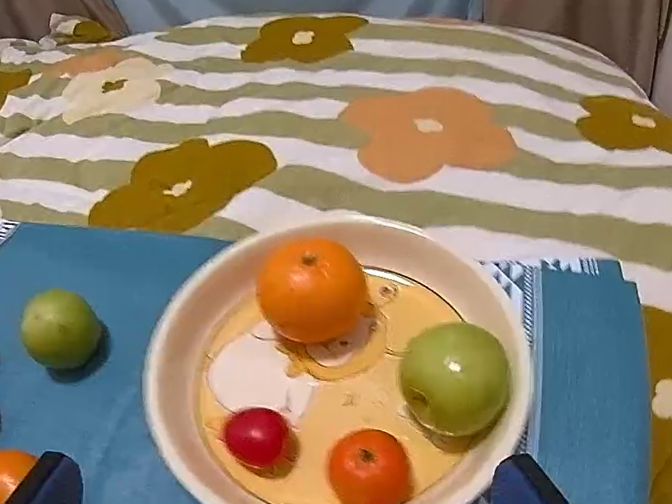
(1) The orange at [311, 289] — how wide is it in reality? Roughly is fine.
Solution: 6 cm
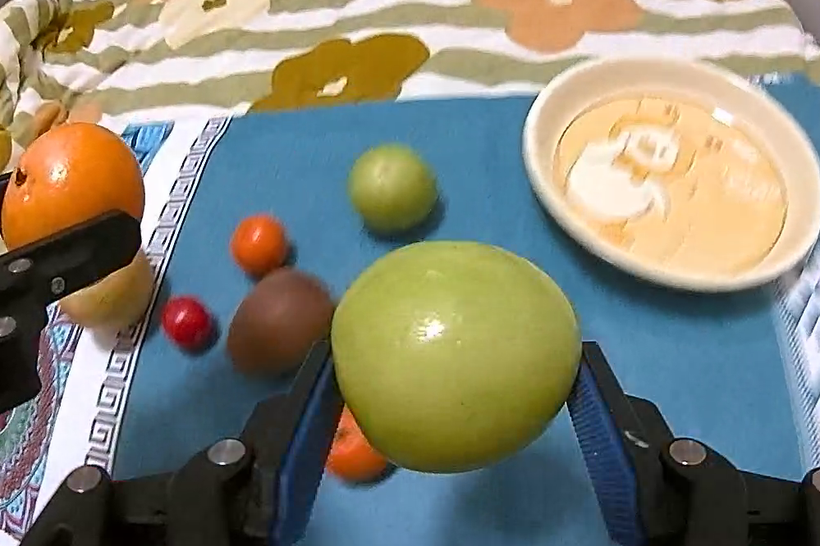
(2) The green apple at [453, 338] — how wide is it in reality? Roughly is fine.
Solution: 5 cm
